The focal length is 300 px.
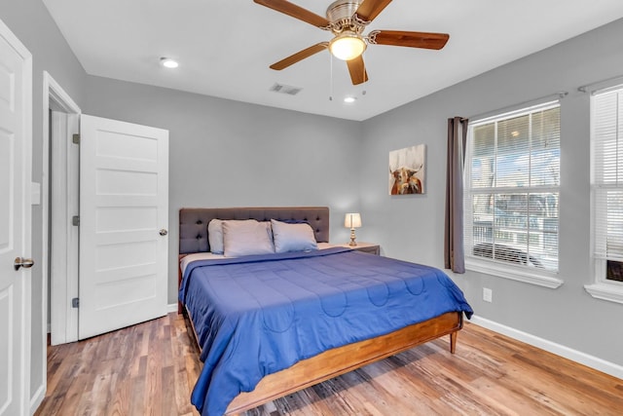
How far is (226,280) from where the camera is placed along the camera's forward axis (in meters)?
2.32

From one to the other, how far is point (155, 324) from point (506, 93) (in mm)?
4261

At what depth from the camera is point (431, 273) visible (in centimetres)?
250

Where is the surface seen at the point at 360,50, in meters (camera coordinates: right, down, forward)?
(0.31, -0.99, 1.90)

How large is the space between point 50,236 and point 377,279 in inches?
117

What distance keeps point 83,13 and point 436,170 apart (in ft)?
11.9

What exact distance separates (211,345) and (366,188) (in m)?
3.69

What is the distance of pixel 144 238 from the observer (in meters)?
3.19

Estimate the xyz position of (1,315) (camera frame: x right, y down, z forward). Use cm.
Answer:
(-148, 51, 144)

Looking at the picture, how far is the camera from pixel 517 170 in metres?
2.93

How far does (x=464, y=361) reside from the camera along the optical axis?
246cm

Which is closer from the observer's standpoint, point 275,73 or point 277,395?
point 277,395

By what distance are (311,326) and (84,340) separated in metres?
2.40

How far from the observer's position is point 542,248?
2732mm

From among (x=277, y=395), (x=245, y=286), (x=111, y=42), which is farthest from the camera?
(x=111, y=42)

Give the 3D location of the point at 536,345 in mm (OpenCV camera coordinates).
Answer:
(2018, 1229, 2705)

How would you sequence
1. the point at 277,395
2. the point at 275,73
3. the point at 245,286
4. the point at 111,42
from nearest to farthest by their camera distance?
the point at 277,395
the point at 245,286
the point at 111,42
the point at 275,73

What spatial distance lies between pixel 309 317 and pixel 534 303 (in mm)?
2254

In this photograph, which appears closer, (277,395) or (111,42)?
(277,395)

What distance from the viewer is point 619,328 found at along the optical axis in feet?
7.32

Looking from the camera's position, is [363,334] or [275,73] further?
[275,73]

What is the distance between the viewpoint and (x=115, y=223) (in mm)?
2994

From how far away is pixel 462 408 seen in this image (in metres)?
1.89
